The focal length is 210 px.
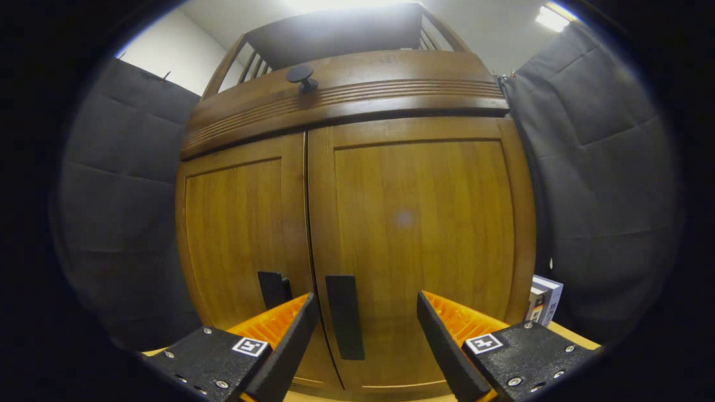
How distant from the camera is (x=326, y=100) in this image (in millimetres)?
239

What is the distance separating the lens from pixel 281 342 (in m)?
0.077

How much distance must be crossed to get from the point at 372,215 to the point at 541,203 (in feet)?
2.758

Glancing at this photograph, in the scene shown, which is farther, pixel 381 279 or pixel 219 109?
pixel 219 109

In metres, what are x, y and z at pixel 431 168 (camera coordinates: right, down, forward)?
(0.083, -0.041, 0.217)

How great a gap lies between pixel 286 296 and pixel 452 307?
0.178 metres

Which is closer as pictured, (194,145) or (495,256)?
(495,256)

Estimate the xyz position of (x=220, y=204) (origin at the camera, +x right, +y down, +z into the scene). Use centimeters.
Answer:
(-20.0, 0.6, 25.4)

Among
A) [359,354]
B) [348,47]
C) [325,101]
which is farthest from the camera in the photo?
[348,47]

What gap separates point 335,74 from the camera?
0.811ft

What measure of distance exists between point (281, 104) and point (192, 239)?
28.3 centimetres

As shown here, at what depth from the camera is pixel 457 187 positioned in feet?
0.688

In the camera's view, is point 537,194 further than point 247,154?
Yes

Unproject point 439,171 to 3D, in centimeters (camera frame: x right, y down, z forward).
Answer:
(9.1, -3.7, 21.5)

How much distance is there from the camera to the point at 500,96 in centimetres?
21.0

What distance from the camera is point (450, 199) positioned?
210 mm

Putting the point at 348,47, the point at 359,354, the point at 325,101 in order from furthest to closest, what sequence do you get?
the point at 348,47, the point at 325,101, the point at 359,354

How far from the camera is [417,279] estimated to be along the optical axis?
8.10 inches

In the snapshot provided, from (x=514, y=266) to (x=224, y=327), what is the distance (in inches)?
17.81

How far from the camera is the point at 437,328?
9.0cm

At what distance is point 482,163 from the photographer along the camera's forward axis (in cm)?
20.8

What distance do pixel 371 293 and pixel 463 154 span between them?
0.687 feet

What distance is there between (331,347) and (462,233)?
0.238 m
